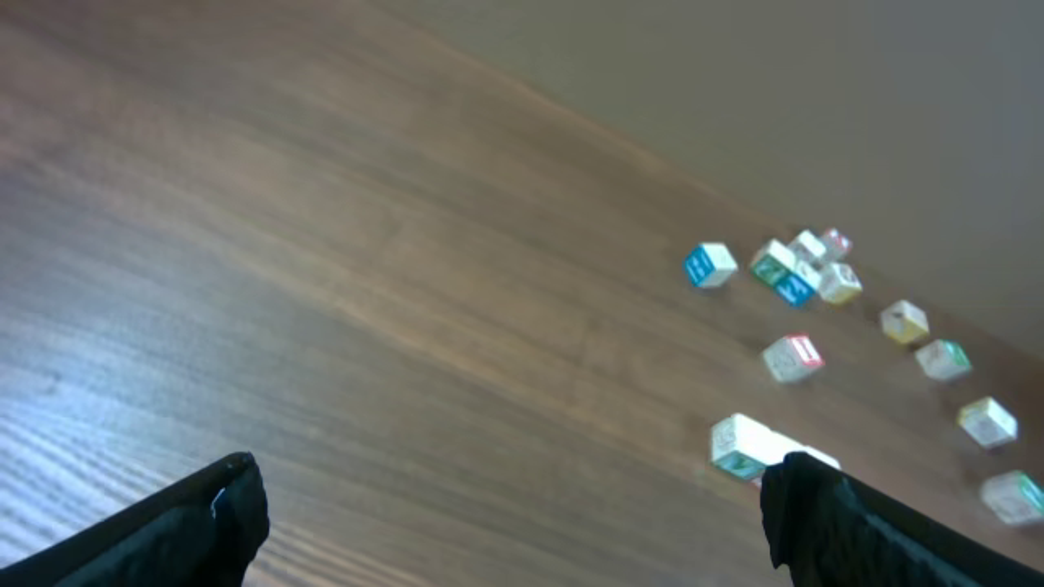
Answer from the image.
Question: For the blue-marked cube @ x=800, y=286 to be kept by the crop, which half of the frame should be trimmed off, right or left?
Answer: left

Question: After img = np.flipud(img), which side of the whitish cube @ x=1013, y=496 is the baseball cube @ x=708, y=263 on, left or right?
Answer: left

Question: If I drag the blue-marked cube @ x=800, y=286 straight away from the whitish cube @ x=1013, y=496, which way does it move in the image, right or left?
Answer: left

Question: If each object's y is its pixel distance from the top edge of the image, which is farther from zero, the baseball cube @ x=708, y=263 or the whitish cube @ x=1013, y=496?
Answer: the whitish cube

